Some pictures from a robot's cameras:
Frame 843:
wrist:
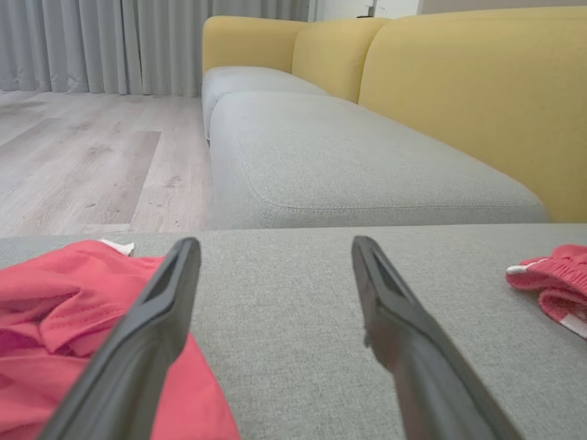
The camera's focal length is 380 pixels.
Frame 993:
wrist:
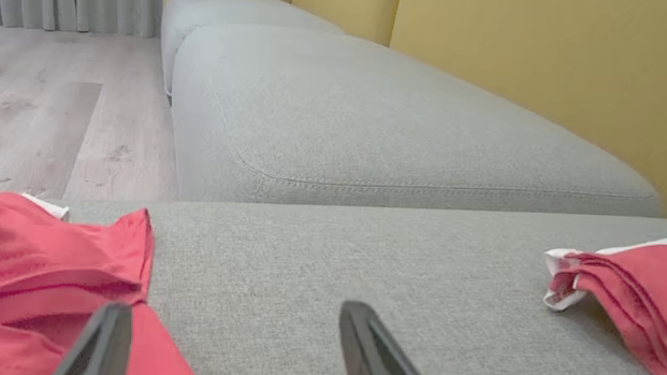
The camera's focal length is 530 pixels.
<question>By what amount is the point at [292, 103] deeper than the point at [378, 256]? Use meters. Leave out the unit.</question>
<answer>0.40</answer>
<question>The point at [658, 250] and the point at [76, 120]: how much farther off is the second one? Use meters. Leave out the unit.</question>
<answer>1.35</answer>
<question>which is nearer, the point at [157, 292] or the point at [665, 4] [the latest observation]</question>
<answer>point at [157, 292]</answer>
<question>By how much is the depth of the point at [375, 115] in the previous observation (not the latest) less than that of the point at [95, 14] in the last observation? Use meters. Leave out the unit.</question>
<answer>2.02</answer>
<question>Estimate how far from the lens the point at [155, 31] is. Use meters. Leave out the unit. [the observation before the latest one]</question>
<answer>3.14</answer>
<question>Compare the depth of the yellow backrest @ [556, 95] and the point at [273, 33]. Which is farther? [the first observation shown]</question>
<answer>point at [273, 33]</answer>
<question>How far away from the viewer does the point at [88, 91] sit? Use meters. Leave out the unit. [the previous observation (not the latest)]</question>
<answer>3.21</answer>
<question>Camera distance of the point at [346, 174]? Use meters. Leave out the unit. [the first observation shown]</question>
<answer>0.65</answer>
